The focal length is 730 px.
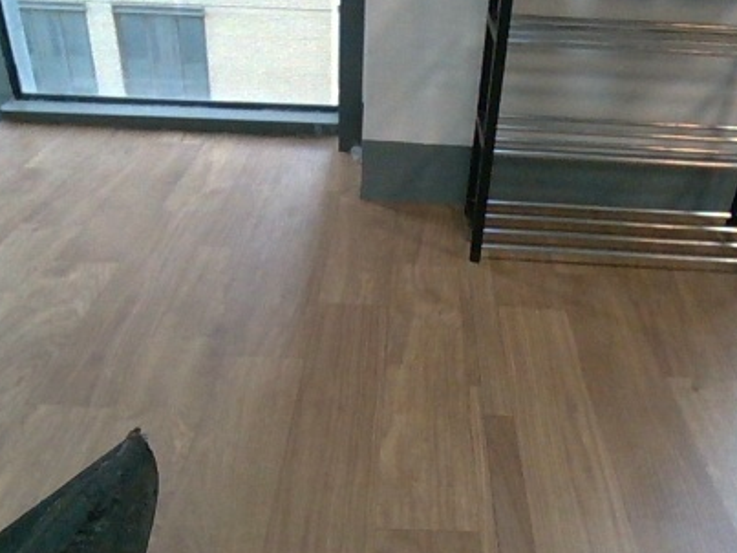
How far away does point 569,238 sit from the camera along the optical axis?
126.2 centimetres

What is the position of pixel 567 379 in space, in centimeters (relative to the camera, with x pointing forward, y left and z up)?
(90.7, -25.0, -13.0)

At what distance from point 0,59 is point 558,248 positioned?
139.8 cm

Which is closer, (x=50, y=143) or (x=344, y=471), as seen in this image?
(x=344, y=471)

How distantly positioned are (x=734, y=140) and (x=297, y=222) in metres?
0.77

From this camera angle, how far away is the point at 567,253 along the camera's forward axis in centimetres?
118.6

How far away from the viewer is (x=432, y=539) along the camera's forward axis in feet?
2.27

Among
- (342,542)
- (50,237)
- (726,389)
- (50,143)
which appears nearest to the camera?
(342,542)

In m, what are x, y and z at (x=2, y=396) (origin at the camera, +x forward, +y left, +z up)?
(0.858, 0.432, -0.142)

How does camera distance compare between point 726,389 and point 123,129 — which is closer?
point 726,389

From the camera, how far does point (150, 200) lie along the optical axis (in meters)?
1.36

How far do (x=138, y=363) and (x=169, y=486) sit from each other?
0.738 feet

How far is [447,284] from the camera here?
111.1 cm

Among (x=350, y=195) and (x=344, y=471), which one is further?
(x=350, y=195)

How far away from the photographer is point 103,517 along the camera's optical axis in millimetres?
84

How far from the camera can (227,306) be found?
3.431 ft

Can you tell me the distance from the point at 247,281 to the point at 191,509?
458mm

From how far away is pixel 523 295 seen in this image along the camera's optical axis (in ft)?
3.57

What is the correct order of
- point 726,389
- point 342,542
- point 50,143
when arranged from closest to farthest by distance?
1. point 342,542
2. point 726,389
3. point 50,143

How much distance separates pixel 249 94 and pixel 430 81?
66.3 cm

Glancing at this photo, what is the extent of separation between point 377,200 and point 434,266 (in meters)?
0.27

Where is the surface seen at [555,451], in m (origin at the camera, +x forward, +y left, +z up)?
(0.794, -0.206, -0.193)

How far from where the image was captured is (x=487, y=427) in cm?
82.9
